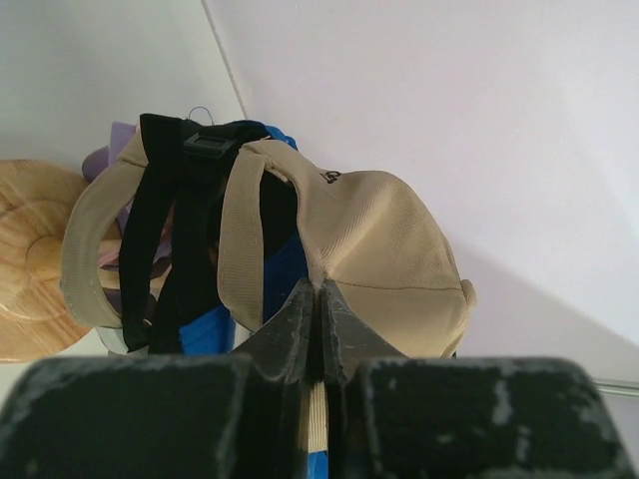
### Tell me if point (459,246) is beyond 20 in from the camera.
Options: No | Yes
Yes

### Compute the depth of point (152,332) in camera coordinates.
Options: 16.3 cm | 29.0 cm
16.3 cm

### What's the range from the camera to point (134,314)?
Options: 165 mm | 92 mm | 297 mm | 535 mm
165 mm

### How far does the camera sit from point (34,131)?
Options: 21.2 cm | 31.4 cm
31.4 cm

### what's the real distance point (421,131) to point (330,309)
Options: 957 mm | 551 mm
551 mm

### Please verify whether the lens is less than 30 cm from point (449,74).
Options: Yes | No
No

